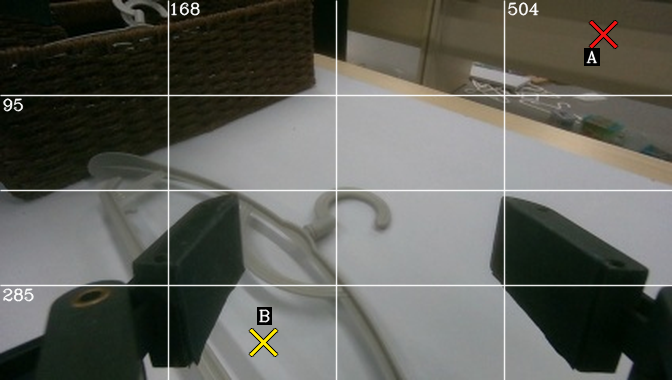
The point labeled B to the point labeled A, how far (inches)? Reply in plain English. Around 64 inches, point to point.
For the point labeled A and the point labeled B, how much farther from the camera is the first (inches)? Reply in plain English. by 41 inches
